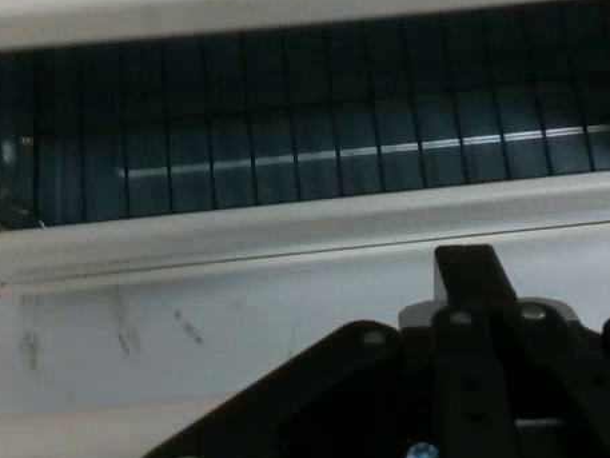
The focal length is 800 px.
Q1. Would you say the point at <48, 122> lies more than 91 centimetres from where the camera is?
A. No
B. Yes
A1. A. No

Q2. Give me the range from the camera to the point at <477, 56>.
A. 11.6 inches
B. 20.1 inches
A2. B. 20.1 inches

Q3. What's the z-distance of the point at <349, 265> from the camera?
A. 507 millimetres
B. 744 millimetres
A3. A. 507 millimetres

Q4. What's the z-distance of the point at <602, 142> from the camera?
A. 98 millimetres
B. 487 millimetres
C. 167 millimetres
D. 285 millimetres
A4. B. 487 millimetres

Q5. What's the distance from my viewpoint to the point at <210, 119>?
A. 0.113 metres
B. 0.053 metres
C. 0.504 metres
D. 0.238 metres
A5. C. 0.504 metres

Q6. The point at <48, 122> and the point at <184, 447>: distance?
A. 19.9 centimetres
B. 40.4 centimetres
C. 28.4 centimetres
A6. B. 40.4 centimetres

